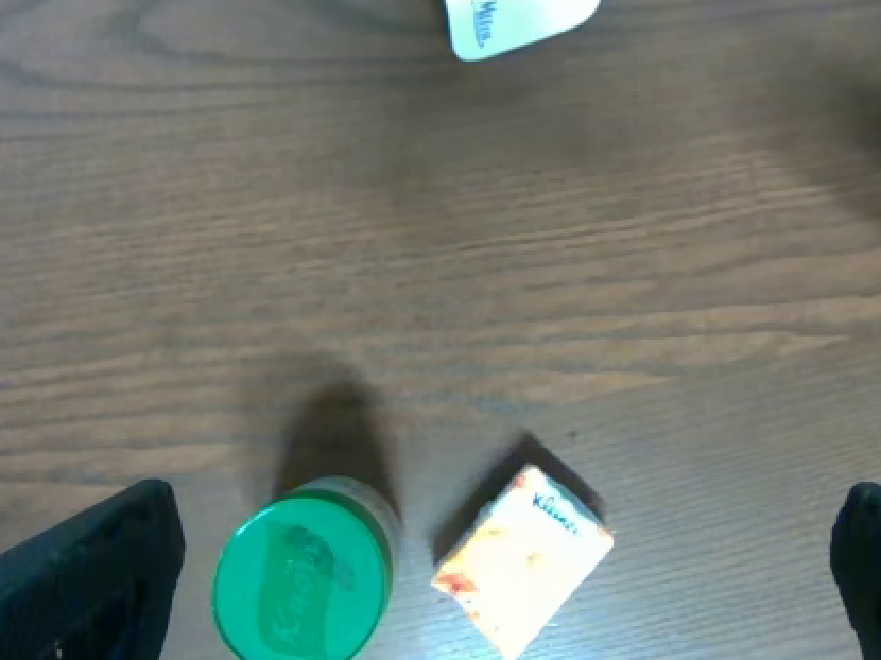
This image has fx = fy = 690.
left-right and up-down from the gripper axis to the green-lidded jar at pixel x=306, y=563	left 73 millimeters, down 137 millimeters
fingertip plane to the green-lidded jar at pixel x=306, y=563	113 millimeters
